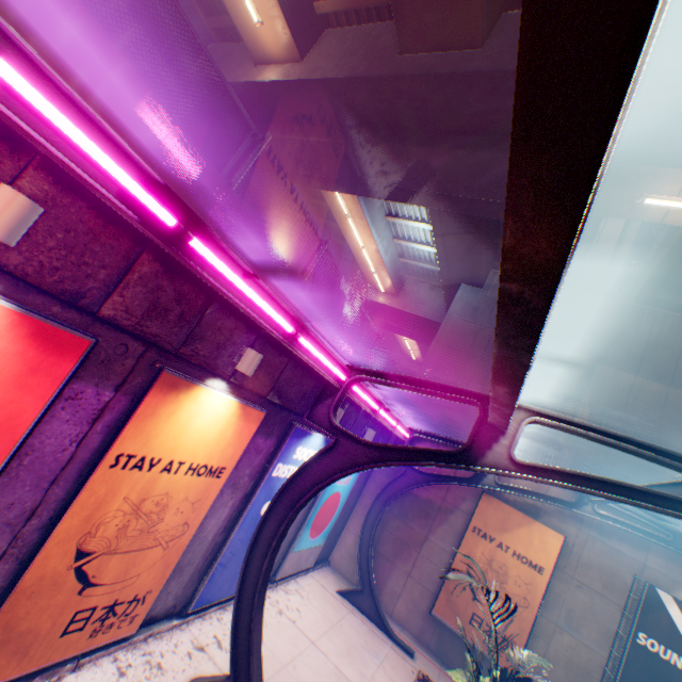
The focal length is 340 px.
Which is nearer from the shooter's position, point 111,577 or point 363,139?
point 111,577

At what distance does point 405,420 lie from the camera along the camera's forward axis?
1514cm

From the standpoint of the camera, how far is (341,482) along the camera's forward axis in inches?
462

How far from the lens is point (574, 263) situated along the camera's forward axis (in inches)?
567

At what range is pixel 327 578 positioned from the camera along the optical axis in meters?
12.6

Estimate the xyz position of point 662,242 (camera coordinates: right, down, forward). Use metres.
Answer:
(11.95, -3.67, 12.68)

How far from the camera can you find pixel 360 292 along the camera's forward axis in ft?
76.3

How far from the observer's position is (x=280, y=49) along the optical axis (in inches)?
408

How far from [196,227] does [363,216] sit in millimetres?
13689

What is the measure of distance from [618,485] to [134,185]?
23.0ft

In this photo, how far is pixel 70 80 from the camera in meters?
3.04

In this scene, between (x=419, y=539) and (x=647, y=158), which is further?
(x=419, y=539)

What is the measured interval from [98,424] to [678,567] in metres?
15.9

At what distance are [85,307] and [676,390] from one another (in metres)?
17.2

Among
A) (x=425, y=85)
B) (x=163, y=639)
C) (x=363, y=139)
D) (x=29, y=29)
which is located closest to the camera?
(x=29, y=29)

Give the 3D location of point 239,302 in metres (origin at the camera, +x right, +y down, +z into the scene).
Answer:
(-1.21, -0.46, 4.07)

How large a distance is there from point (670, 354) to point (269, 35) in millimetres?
17510

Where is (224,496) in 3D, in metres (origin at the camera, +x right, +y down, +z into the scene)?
(-2.37, 3.15, 6.93)

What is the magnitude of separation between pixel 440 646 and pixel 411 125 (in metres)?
16.6

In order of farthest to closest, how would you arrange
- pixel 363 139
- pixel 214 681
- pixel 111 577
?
pixel 363 139, pixel 214 681, pixel 111 577

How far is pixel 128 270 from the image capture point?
3.94 m

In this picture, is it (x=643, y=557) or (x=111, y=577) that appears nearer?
(x=111, y=577)

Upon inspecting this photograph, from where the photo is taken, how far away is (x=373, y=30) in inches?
379
